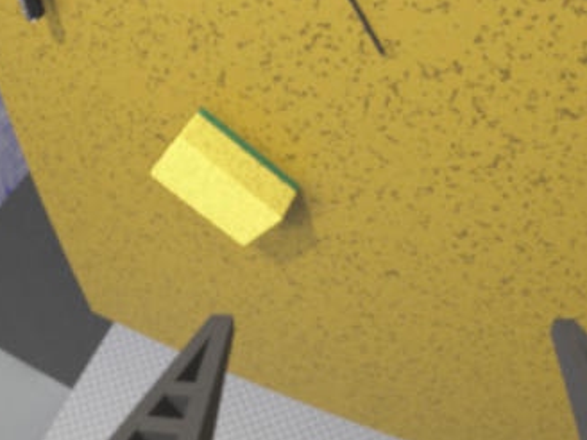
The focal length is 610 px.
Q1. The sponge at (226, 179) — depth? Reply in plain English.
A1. About 401 mm.

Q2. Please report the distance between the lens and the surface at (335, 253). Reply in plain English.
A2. It's about 474 mm away.

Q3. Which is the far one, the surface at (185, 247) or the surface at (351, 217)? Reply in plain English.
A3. The surface at (185, 247) is further away.

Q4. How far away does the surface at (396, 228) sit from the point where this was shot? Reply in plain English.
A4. It's roughly 422 mm from the lens.

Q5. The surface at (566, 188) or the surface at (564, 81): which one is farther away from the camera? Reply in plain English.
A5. The surface at (566, 188), I'd say.

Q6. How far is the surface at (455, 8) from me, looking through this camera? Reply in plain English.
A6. Roughly 279 mm.

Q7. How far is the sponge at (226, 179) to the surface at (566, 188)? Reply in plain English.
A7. Around 214 mm.

